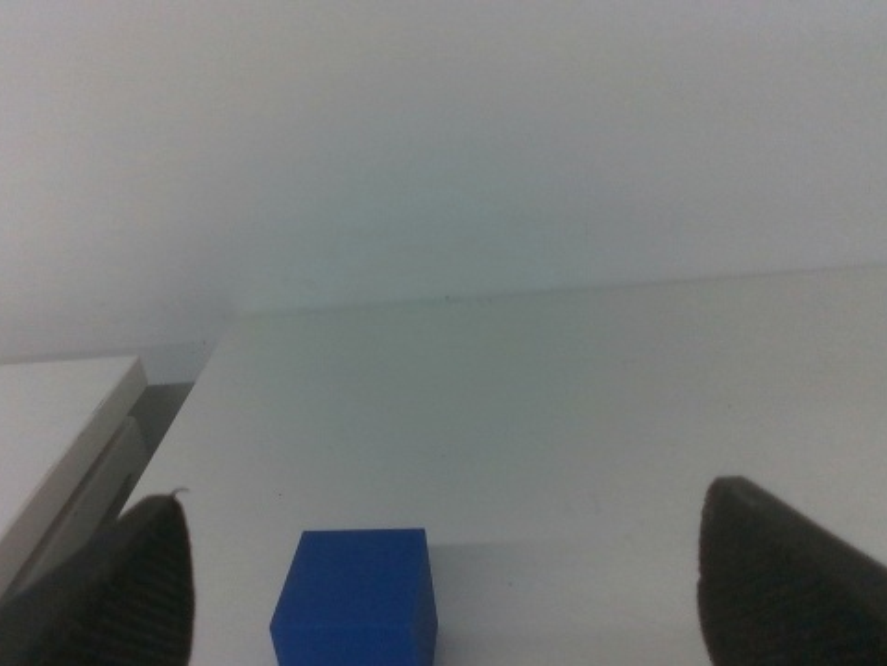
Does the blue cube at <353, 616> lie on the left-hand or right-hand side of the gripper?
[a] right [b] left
[b]
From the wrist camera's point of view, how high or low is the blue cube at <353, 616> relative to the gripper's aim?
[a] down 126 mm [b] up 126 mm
[a]
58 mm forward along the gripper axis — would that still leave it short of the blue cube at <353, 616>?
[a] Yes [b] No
[a]
